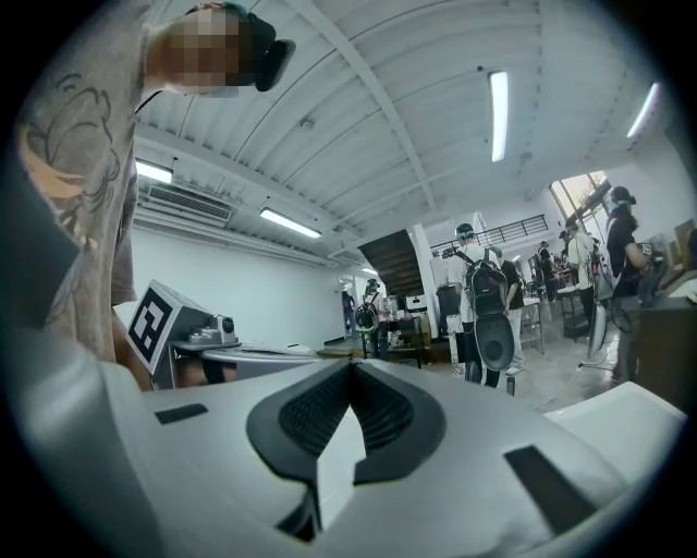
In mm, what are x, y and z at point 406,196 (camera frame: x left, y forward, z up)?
(-999, 2638, 1386)

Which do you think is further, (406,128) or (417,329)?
(417,329)

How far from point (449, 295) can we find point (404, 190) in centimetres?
192.9

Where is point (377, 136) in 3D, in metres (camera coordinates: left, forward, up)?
(-0.313, 1.522, 1.569)

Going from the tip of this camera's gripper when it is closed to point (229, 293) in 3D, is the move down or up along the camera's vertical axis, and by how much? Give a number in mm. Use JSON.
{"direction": "down", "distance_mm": 290}

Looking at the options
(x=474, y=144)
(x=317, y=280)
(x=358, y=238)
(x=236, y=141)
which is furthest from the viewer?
(x=317, y=280)

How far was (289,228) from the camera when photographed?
3185 millimetres

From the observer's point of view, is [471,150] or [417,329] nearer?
[471,150]

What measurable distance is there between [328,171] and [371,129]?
2.572 ft

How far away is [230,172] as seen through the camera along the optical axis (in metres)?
1.47

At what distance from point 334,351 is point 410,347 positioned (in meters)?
1.76

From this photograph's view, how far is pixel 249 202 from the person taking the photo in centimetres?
224.5

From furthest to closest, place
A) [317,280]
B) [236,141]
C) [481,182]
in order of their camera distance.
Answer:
[317,280], [481,182], [236,141]

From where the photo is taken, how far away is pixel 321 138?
1491 mm

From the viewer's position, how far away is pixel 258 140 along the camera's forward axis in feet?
4.36

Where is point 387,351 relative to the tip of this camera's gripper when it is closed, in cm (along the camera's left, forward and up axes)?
(-58.5, 226.7, -111.1)

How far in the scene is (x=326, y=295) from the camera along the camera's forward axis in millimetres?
4761

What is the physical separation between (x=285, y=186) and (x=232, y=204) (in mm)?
872

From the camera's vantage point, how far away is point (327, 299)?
187.21 inches

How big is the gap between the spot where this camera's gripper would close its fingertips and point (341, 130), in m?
2.06

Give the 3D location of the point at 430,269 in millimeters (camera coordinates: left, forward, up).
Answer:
(-1960, 3747, 149)

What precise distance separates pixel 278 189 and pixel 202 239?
1827mm

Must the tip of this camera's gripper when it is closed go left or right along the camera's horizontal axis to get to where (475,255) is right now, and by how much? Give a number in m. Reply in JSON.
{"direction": "right", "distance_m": 1.116}

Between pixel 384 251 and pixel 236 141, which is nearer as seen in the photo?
pixel 236 141

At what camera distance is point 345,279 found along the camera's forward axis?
5.23m

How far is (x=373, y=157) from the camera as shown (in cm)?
181.1

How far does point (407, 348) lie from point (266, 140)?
3.50m
